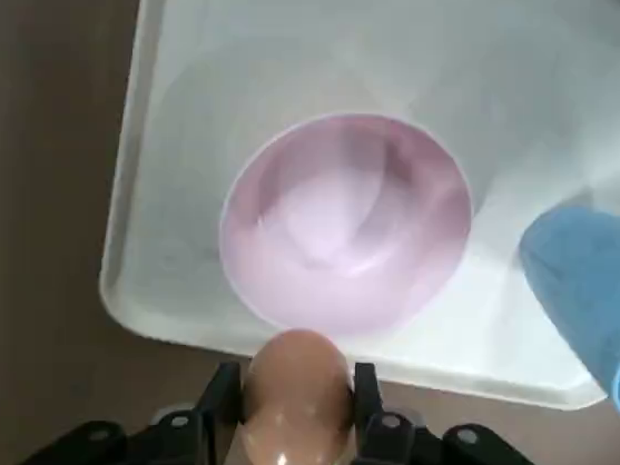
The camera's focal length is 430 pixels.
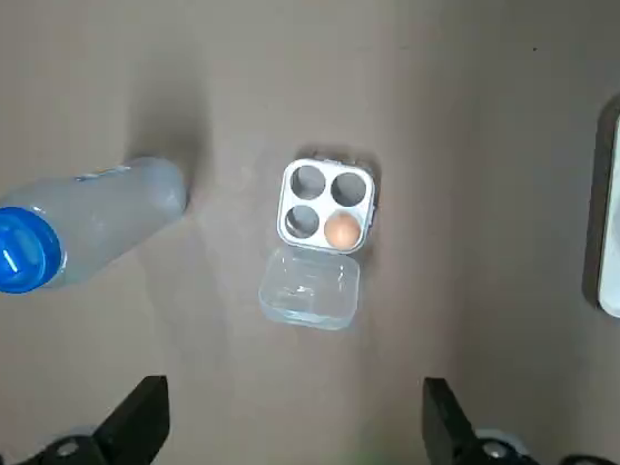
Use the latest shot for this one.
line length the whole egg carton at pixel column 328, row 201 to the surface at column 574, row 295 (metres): 0.333
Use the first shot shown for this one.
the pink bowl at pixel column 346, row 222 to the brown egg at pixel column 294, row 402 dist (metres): 0.125
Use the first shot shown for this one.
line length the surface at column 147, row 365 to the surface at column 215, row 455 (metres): 0.195
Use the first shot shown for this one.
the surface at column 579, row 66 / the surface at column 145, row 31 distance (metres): 0.215
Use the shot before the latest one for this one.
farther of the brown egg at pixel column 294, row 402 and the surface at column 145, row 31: surface at column 145, row 31
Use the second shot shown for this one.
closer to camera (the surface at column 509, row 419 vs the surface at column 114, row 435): surface at column 114, row 435
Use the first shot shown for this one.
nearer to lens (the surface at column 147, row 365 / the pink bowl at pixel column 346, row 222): pink bowl at pixel column 346, row 222
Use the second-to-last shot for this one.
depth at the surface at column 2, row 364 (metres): 0.276
